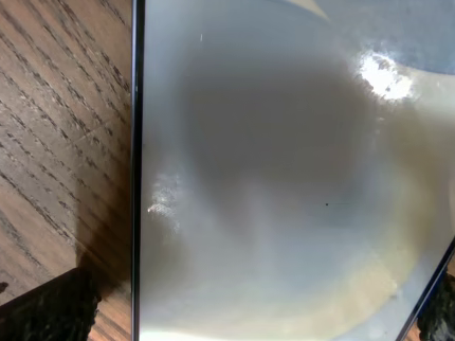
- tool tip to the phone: 2.2 inches
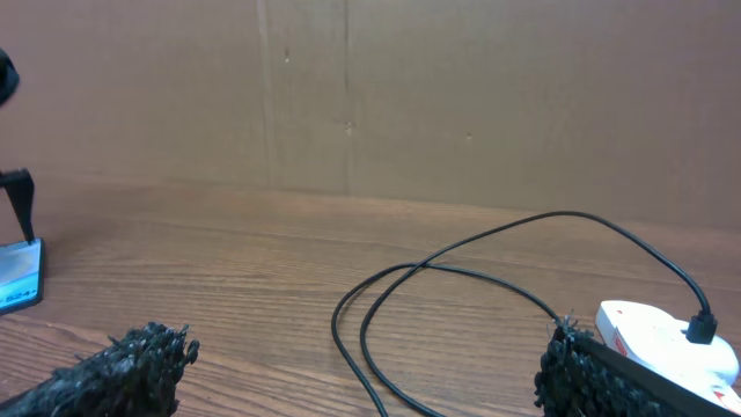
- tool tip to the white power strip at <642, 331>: 11.6 inches
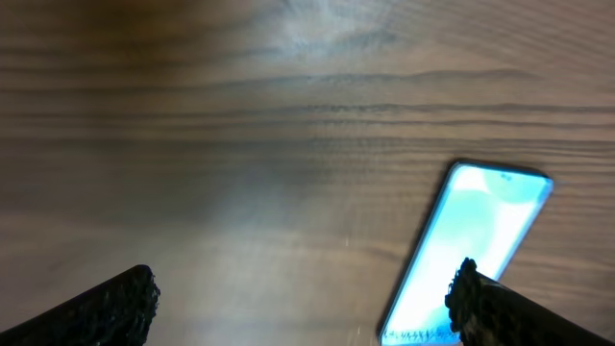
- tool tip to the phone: 6.0 inches
